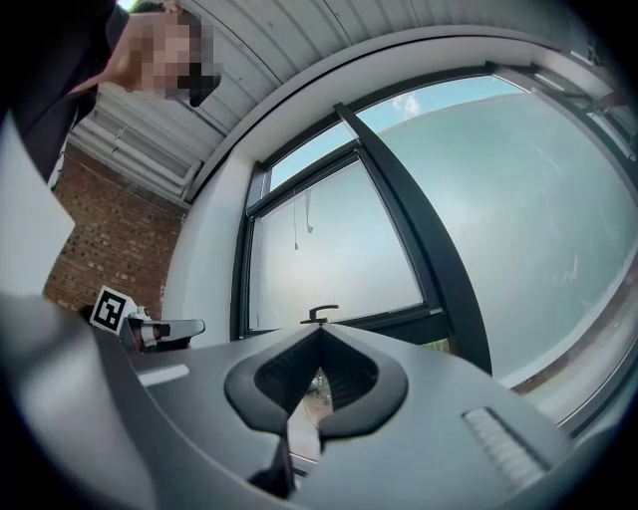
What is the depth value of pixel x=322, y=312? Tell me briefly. Pixel x=322, y=312 has a depth from the camera of 21.4 inches.
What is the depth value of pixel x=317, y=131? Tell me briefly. Pixel x=317, y=131 has a depth from the camera of 42.9 inches.
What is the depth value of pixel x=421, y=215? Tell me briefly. Pixel x=421, y=215 has a depth from the camera of 14.8 inches.
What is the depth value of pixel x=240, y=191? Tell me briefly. Pixel x=240, y=191 has a depth from the camera of 39.9 inches.
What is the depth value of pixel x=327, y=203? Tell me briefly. Pixel x=327, y=203 has a depth from the camera of 28.5 inches.
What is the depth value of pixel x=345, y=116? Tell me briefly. Pixel x=345, y=116 has a depth from the camera of 30.6 inches.
